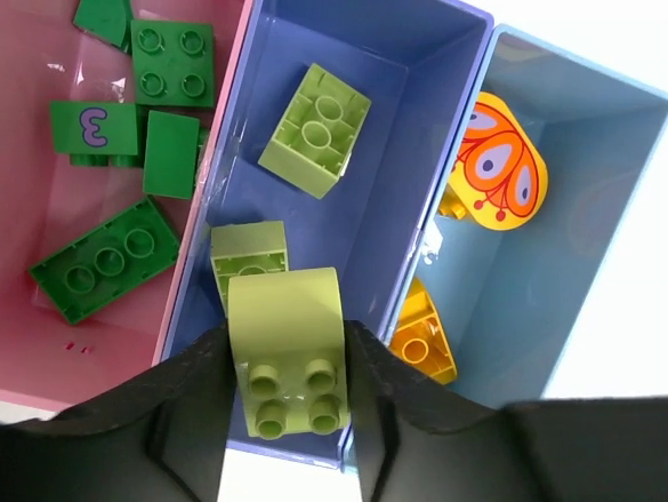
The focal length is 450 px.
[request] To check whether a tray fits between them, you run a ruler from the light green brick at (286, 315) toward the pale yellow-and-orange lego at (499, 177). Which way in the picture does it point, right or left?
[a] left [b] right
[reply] [b]
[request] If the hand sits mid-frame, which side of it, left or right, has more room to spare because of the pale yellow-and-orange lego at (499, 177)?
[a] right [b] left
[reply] [b]
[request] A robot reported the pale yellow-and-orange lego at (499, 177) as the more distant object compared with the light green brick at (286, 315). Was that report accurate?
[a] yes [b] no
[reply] [a]
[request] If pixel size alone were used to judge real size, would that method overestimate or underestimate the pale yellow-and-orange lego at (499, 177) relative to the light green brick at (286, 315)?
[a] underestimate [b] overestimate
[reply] [a]
